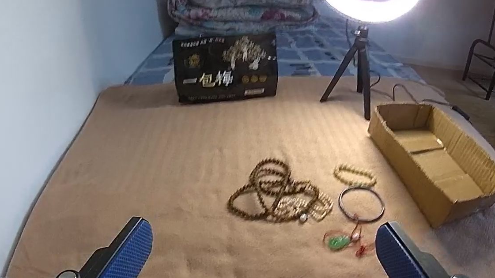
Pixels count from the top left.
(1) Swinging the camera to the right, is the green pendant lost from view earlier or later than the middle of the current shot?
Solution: later
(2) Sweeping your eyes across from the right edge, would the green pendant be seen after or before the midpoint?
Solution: before
